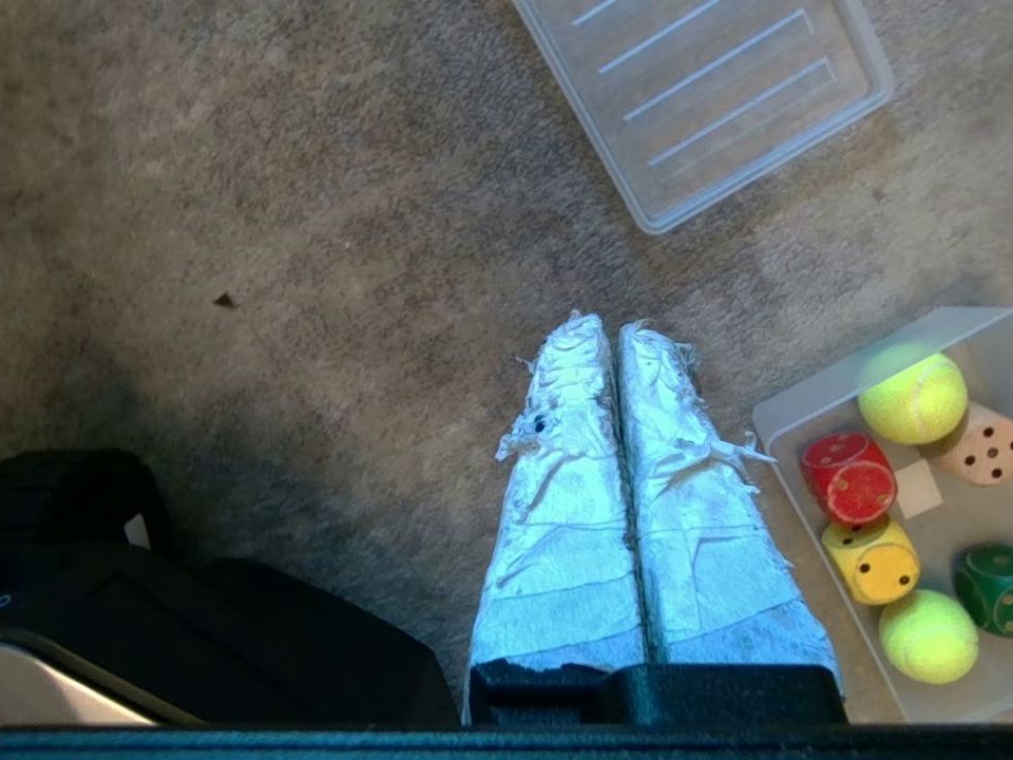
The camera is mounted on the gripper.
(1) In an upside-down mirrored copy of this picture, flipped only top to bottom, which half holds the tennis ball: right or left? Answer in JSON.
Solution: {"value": "right"}
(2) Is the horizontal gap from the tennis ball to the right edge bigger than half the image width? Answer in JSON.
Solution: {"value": "no"}
